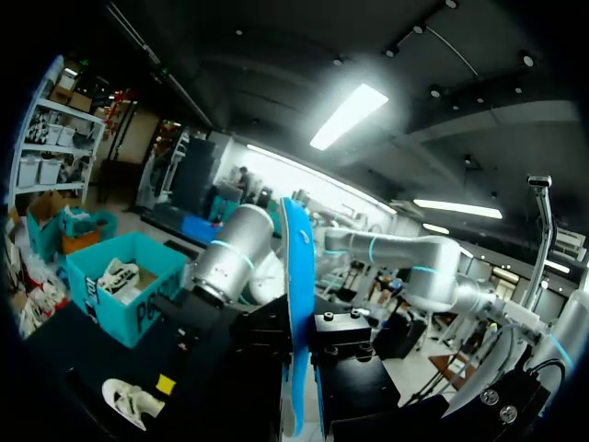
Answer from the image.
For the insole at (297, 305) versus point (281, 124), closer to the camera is the insole at (297, 305).
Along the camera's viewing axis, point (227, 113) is 3.93 m out.
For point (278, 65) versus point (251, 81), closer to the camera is point (278, 65).
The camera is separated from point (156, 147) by 2.98 m.
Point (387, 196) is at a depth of 4.70 m.
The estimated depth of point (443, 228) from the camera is 4.77 m.
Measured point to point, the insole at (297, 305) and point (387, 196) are 5.23 m apart.
